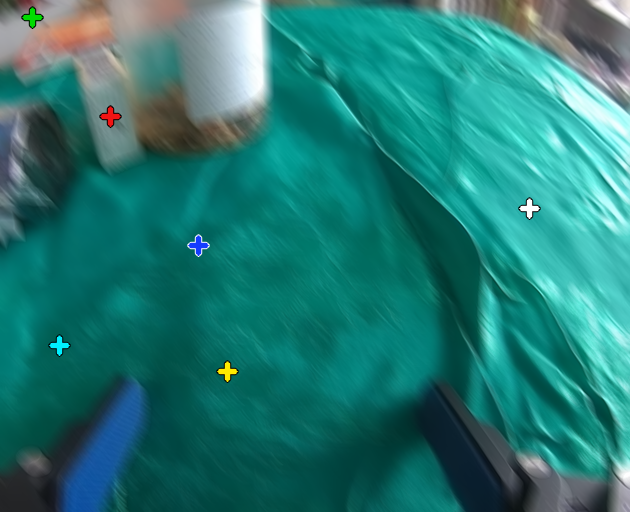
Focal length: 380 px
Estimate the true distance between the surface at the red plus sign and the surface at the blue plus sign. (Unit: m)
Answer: 0.162
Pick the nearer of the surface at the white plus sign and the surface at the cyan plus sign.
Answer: surface at the cyan plus sign
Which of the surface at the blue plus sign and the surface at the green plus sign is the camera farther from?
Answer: surface at the green plus sign
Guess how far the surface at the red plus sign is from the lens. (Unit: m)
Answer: 0.301
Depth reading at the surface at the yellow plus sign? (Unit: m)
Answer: 0.212
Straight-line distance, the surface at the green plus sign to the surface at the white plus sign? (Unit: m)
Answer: 3.315
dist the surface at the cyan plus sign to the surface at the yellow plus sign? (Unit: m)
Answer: 0.120
